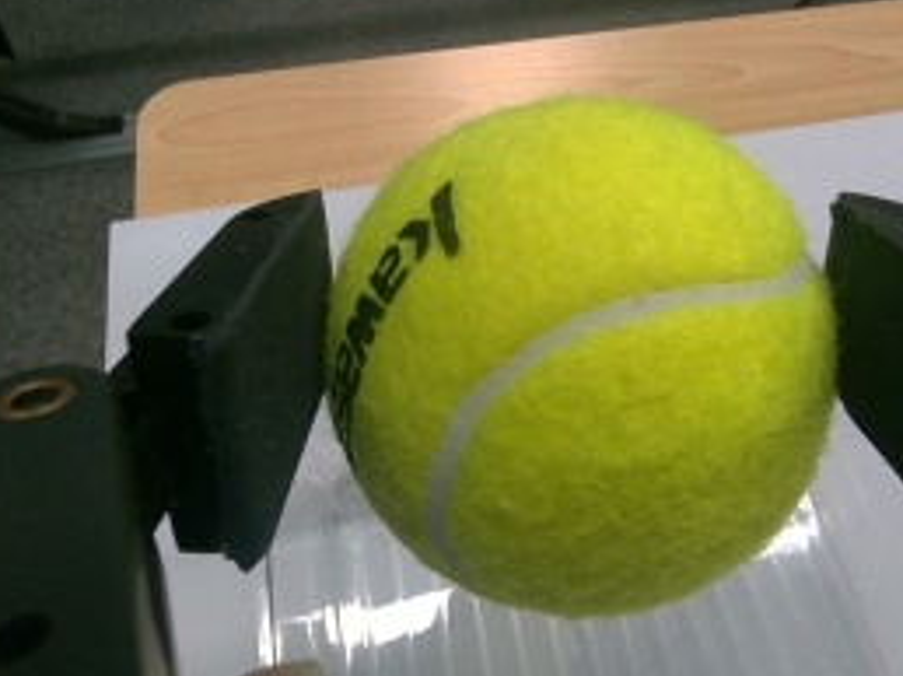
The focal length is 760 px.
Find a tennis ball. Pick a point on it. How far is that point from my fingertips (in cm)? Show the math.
Where the fingertips would meet: at (562, 279), depth ≈ 10.8 cm
Tennis ball: at (582, 352), depth ≈ 6.6 cm
Forward = object depth - fingertip depth = 6.6 - 10.8 = -4.2 cm
Right of the fingertips ≈ 0.0 cm
Down from the fingertips ≈ 0.8 cm
Total distance = √(forward² + right² + down²) = √((-4.2)² + 0.0² + 0.8²) = 4.3 cm
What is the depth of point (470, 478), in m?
0.071
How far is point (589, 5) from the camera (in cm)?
146.1
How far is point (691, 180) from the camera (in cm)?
7.3
